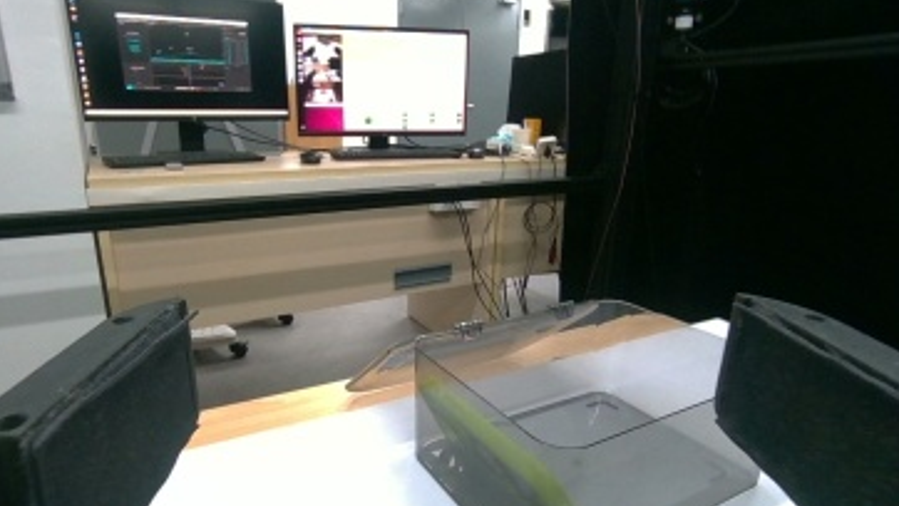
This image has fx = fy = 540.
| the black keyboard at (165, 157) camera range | 1.562 m |
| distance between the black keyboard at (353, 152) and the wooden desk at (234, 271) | 0.616 m |
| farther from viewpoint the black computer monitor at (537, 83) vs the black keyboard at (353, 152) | the black computer monitor |
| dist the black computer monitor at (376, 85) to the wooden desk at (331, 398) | 1.510 m |
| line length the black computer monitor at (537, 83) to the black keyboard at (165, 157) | 1.454 m |
